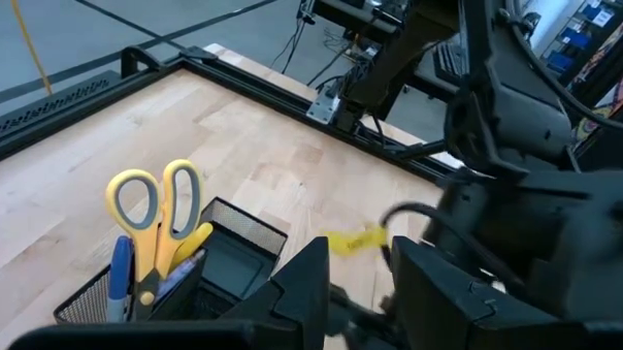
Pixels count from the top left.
- From this vantage point, how far off is the yellow-handled scissors, in cm? Leave out the unit.
= 26.8
- Determine the axial distance between the fingertips and the blue pen near (x=121, y=261). In cm, please. Leave out the unit.
= 11.9
- Camera view: the yellow-handled scissors left or right of the gripper?
= left
- How far left or right of the fingertips is the blue pen near (x=121, y=261), in cm?
= left by 16.5
